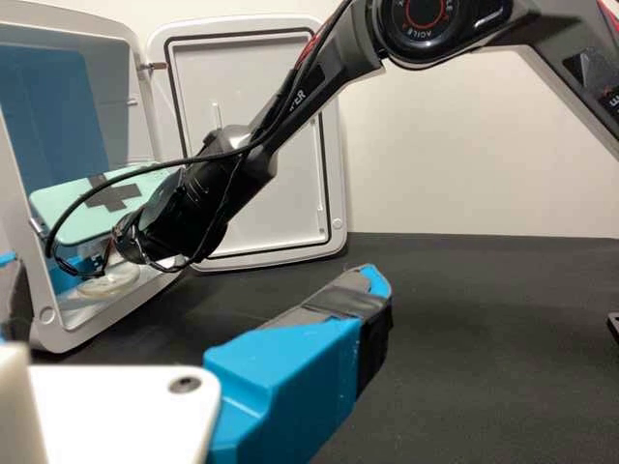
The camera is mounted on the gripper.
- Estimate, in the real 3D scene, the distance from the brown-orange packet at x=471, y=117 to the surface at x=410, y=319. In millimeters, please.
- Not in the image.
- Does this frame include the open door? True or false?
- True.
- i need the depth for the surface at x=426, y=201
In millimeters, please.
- 767mm.
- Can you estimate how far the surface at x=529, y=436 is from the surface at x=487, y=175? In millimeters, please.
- 489mm.
